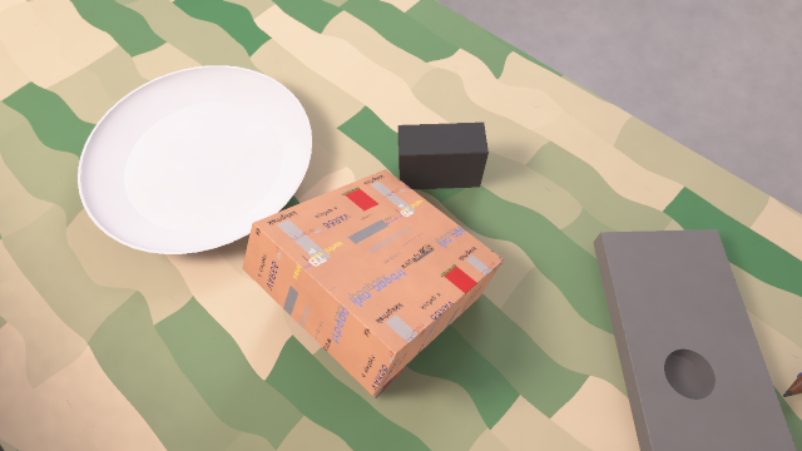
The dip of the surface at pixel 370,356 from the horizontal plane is 60 degrees.
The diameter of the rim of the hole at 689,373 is 3.9 cm.
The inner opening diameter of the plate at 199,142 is 22.2 cm.
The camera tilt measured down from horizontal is 62 degrees.
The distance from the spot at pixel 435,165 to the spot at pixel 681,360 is 26.8 cm.
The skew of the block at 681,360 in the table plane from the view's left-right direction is 89 degrees.
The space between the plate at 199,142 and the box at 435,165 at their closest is 8.5 cm.
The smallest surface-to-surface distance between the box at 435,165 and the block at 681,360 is 12.0 cm.
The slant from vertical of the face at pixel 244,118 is 90 degrees.
